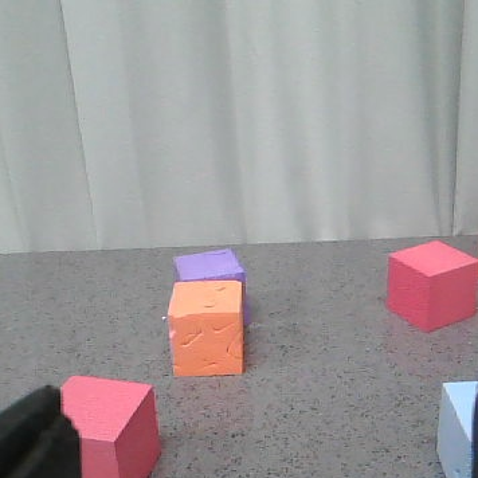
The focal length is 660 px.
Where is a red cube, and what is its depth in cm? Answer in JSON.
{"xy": [431, 275], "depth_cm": 59.5}
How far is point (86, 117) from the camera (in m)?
0.760
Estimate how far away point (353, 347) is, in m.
0.605
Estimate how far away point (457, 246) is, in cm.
79.9
